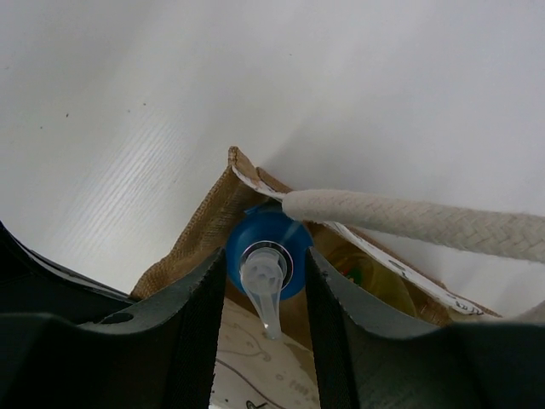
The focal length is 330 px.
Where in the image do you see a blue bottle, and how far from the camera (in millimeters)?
(255, 234), 192 millimeters

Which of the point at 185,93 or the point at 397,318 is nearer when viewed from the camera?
the point at 397,318

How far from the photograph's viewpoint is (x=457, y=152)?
0.325m

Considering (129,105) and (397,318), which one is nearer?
(397,318)

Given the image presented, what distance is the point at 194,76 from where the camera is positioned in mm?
333

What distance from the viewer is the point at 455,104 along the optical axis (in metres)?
0.325

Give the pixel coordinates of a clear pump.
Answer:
(262, 294)

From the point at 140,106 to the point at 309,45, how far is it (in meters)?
0.181

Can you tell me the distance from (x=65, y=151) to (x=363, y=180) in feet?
0.998

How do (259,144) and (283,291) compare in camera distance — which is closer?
(283,291)

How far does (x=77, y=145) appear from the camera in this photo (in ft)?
1.115

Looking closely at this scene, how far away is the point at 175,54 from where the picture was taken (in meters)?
0.334

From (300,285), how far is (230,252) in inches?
1.79

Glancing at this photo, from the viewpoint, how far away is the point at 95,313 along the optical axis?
16.5cm

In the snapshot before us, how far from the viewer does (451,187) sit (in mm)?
326

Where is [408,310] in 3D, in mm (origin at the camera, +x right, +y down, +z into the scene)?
(82, 62, 201)

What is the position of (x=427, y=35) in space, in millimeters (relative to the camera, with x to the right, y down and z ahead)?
(152, -169, 325)

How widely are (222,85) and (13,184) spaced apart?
0.242 metres

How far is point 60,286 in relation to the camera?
14.6 cm
